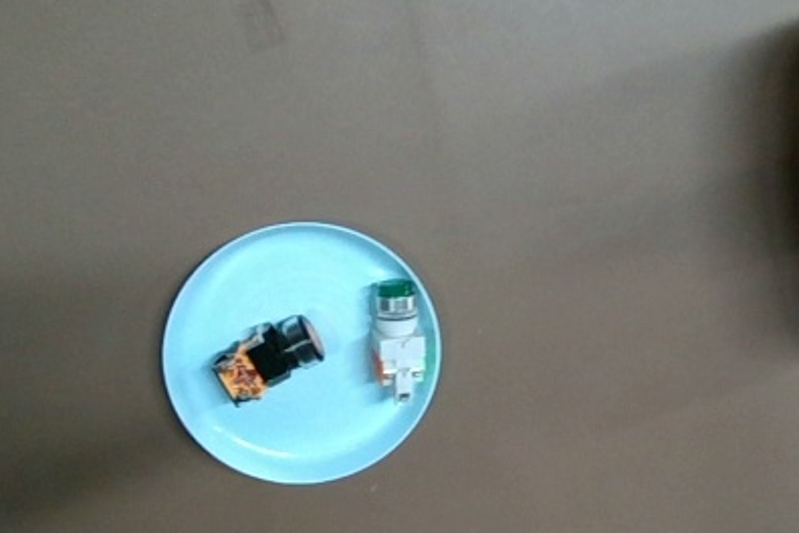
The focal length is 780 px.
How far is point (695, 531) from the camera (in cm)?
64.4
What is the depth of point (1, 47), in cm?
45.9
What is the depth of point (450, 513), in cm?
59.7
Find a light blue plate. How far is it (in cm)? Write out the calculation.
Position in the image: (327, 422)
Endpoints: (170, 397), (432, 310)
Size in the image = sqrt((432 - 170)^2 + (397 - 310)^2) = 276 px
Real size: about 18.5 cm
Distance from the camera = focal length * real size / size in the image = 780 * 18.5 / 276 = 52.3 cm
